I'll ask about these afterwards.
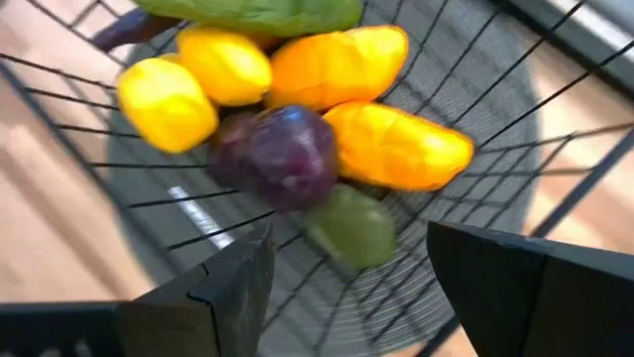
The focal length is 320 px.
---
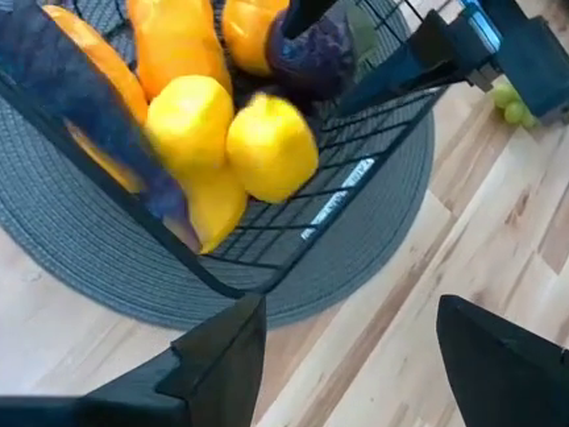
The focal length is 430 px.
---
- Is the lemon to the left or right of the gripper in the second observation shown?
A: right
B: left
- B
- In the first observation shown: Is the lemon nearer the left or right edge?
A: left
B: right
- A
